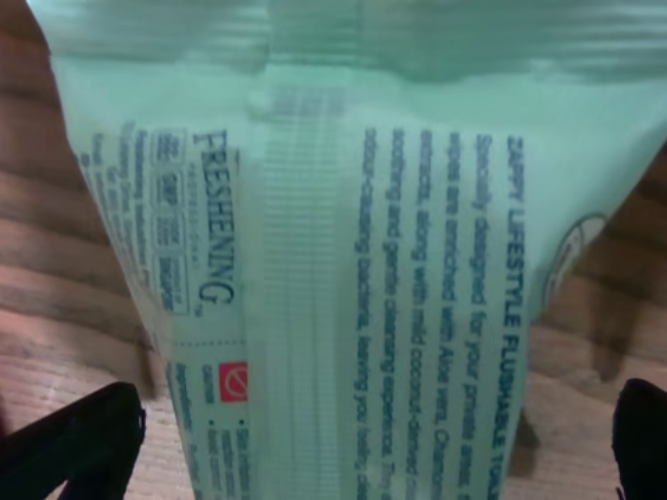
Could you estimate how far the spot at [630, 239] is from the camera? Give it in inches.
The depth is 3.5 inches.
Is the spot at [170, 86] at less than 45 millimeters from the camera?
No.
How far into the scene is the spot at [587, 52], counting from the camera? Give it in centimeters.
The spot at [587, 52] sits about 5.5 centimeters away.
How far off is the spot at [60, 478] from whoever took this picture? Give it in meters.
0.073 meters from the camera.
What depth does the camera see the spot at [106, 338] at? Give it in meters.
Maybe 0.102 meters.
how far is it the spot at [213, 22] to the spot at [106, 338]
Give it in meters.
approx 0.073 meters
